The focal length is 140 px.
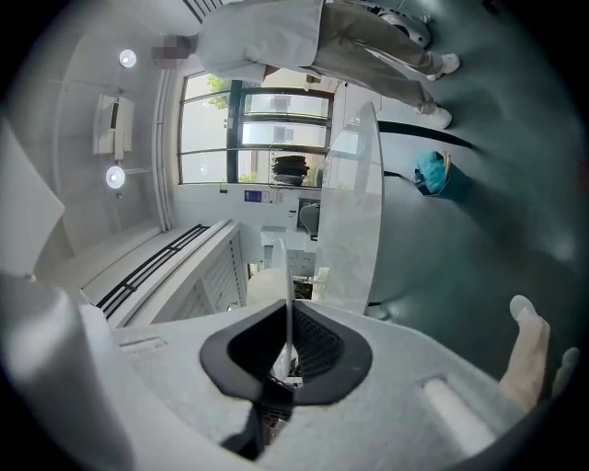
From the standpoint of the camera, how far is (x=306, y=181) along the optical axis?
363.5 centimetres

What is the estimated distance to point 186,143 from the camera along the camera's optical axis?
123.39 inches

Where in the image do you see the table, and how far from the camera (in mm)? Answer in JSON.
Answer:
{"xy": [354, 222], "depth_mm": 472}

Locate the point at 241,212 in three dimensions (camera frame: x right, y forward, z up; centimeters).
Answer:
(-139.6, 375.2, 65.3)

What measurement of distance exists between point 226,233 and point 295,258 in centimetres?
192.1

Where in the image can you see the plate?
(286,276)

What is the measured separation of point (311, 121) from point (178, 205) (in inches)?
183.58

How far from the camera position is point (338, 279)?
58.1 centimetres

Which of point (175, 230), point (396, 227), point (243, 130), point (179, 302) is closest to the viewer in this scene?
point (396, 227)

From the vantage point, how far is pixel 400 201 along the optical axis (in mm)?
1000

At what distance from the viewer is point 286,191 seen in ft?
11.374

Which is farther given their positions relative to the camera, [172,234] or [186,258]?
[172,234]

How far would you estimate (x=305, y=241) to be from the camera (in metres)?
3.511

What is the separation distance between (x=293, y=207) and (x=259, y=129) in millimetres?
2303

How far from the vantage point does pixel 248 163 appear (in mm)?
3464

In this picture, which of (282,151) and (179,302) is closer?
(179,302)

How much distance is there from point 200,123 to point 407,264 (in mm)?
5316

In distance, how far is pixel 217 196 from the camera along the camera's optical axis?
358.6 centimetres

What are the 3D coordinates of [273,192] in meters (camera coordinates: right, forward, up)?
(-0.455, 3.488, 1.100)
